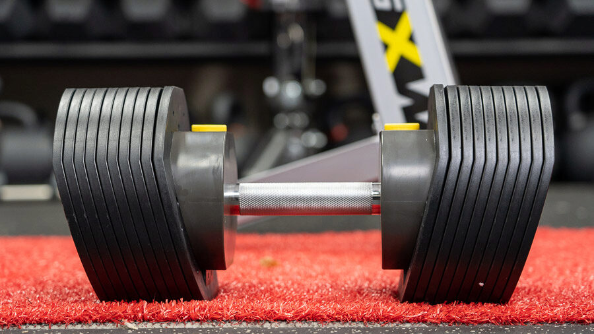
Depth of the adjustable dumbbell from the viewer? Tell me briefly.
About 656 mm.
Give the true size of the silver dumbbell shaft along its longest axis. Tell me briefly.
I'd put the silver dumbbell shaft at 139 mm.
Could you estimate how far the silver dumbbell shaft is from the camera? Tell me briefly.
Maybe 699 mm.
